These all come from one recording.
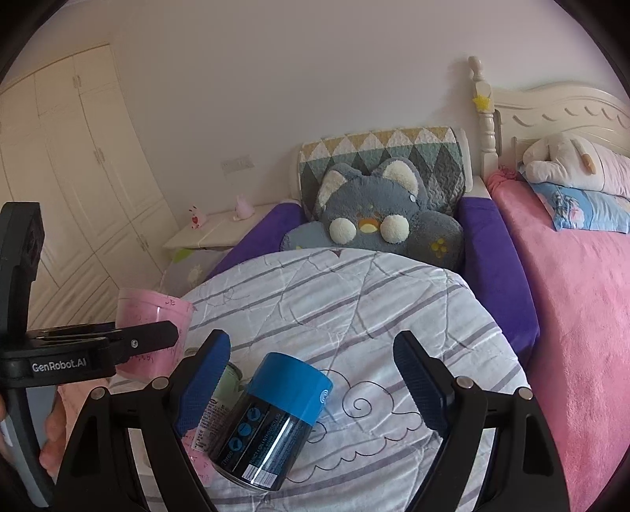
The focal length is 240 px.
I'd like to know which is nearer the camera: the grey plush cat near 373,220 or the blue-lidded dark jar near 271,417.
The blue-lidded dark jar
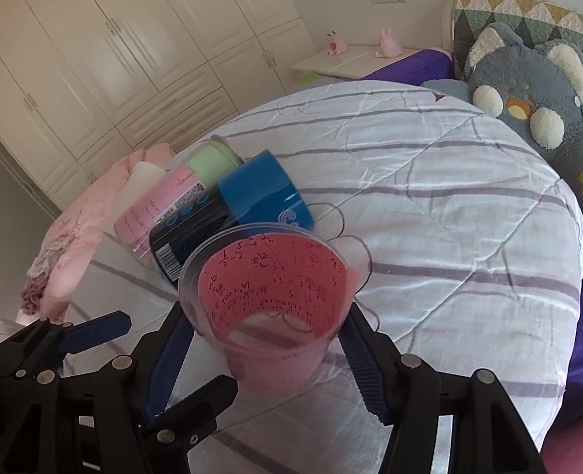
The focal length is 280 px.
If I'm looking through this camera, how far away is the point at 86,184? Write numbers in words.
One thousand six hundred seventy-nine millimetres
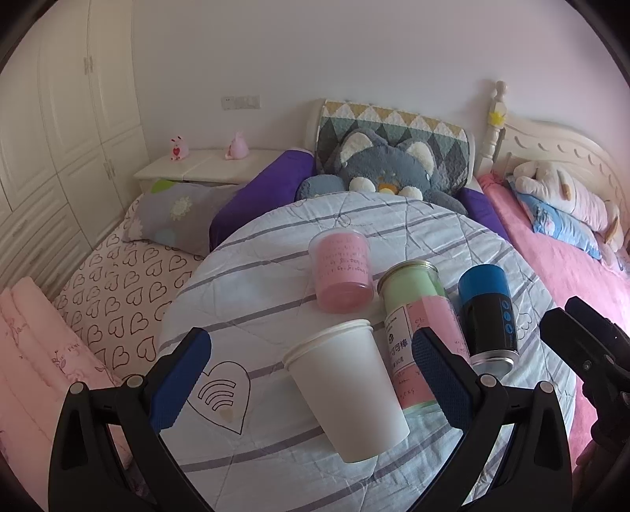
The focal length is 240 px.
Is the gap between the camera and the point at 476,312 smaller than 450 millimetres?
Yes
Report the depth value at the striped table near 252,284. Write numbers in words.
Two hundred seventy-two millimetres
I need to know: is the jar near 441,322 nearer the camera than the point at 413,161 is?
Yes
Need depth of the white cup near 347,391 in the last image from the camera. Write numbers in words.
One hundred thirty-eight millimetres
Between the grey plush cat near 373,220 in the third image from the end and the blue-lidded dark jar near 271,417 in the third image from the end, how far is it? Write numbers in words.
Seven hundred twenty millimetres
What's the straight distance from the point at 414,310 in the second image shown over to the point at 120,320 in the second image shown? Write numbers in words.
One hundred ninety-three millimetres
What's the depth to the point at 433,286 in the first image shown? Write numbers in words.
Two hundred seventy-three millimetres
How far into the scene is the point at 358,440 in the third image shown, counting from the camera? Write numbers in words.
One hundred twenty-one millimetres
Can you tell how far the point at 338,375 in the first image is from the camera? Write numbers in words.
Two hundred twenty-three millimetres
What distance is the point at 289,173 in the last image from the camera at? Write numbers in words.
Eight hundred forty-two millimetres
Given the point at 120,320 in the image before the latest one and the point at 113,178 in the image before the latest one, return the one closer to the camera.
The point at 120,320 in the image before the latest one
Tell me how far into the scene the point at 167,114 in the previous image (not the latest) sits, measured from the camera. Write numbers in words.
One thousand seven hundred ten millimetres
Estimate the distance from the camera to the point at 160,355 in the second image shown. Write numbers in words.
Seventy-seven millimetres
